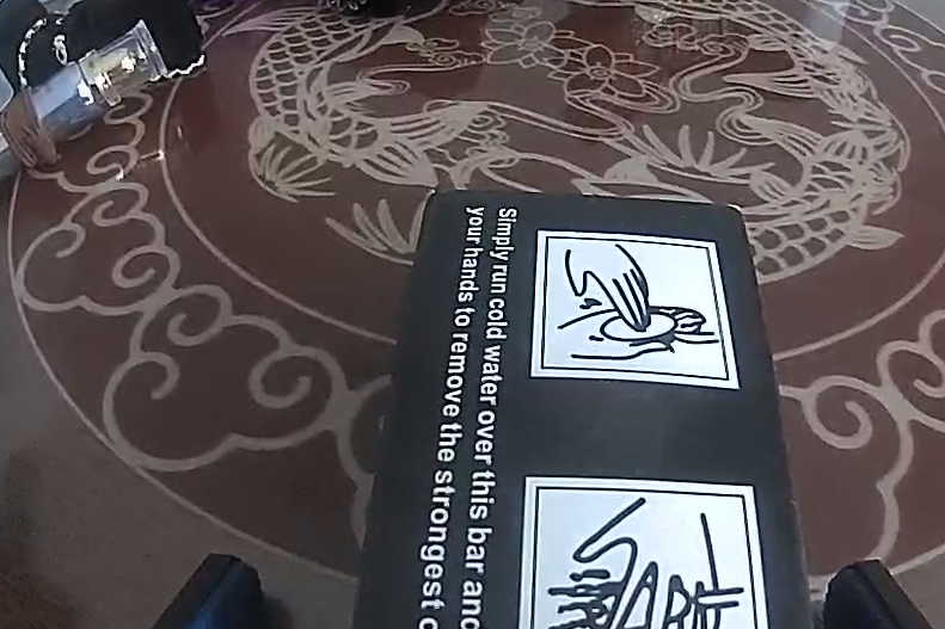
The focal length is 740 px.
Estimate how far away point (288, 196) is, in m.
0.18
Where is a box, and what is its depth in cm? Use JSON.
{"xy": [582, 616], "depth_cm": 8.3}
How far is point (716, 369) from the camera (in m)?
0.10
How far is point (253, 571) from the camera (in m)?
0.11
